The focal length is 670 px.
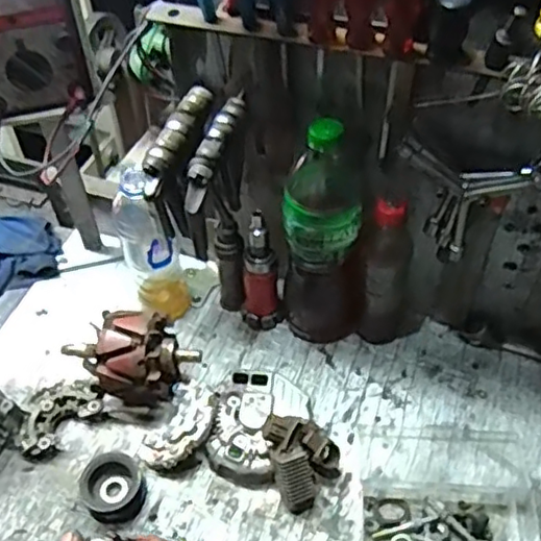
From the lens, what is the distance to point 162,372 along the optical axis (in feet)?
2.251

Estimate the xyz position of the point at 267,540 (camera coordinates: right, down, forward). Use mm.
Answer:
(-3, 255, 618)

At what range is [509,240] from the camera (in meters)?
0.660

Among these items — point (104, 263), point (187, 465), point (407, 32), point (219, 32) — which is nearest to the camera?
point (407, 32)

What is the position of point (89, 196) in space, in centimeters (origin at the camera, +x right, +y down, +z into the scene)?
(-22.4, -9.1, 82.7)

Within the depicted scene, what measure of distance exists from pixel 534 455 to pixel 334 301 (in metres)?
0.253

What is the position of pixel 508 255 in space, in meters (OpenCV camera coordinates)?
(0.236, -0.014, 0.674)

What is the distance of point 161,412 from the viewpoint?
2.336 feet

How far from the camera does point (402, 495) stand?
631 millimetres

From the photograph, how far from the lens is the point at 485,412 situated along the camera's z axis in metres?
0.699

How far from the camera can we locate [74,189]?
807 millimetres

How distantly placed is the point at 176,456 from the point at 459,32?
0.446 metres

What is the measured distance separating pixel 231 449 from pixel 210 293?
0.230m

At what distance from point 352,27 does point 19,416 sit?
49.4 centimetres

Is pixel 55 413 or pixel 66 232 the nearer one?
pixel 55 413

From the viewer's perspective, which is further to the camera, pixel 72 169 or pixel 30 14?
pixel 72 169

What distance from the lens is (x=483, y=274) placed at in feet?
2.325

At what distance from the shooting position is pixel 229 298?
0.781 m

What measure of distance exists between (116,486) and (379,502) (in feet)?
0.848

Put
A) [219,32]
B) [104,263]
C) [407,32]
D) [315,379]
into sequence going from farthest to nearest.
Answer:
1. [104,263]
2. [315,379]
3. [219,32]
4. [407,32]

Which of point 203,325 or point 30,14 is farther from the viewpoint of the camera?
point 203,325

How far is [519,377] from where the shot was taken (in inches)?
28.52

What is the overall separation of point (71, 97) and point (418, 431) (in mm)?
481
